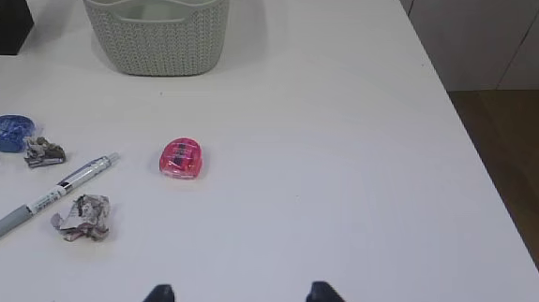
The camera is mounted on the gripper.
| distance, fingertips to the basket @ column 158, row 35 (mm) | 413 |
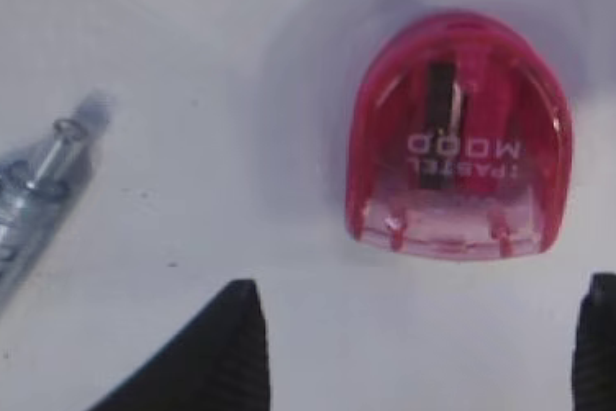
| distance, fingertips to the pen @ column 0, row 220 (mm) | 71 |
